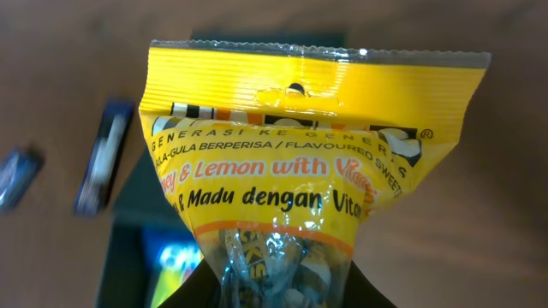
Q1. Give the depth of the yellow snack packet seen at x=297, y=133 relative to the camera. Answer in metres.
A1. 0.087 m

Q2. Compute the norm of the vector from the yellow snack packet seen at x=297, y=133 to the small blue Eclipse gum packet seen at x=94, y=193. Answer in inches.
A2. 13.2 in

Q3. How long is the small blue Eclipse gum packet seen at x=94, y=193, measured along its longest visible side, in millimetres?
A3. 151 mm

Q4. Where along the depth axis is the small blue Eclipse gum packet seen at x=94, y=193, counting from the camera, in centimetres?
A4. 33.1 cm

